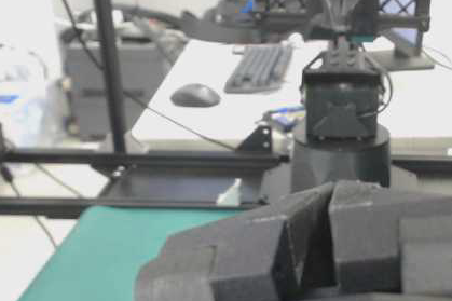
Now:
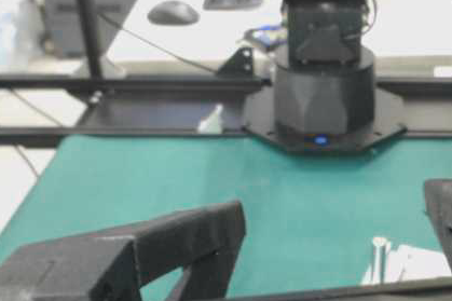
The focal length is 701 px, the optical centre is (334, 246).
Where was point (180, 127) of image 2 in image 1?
[199, 200]
